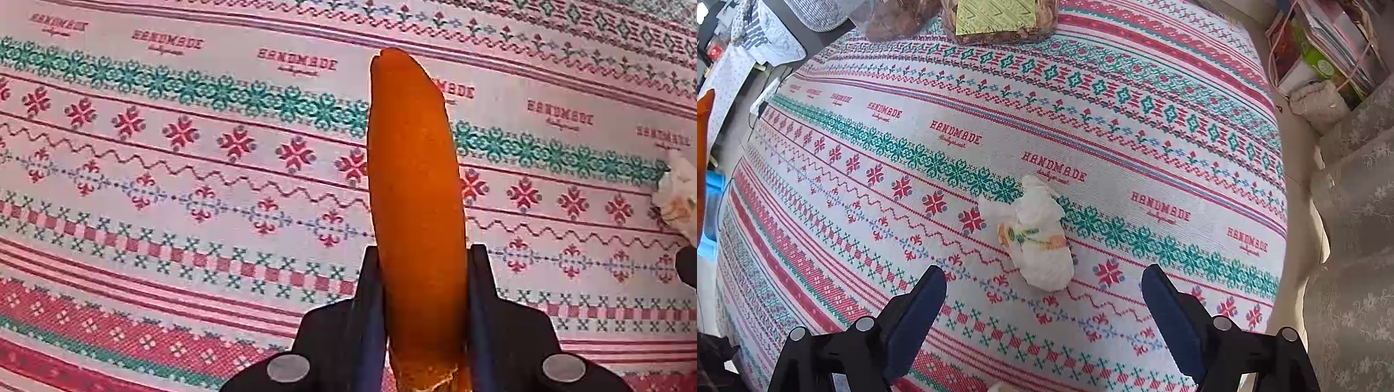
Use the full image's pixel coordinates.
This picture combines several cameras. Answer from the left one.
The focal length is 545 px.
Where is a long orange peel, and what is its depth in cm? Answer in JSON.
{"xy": [414, 182], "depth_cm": 10.7}
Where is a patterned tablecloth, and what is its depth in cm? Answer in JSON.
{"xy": [173, 167], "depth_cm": 23.4}
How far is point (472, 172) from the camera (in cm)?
26.9
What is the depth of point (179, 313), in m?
0.211
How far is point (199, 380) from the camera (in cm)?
20.2
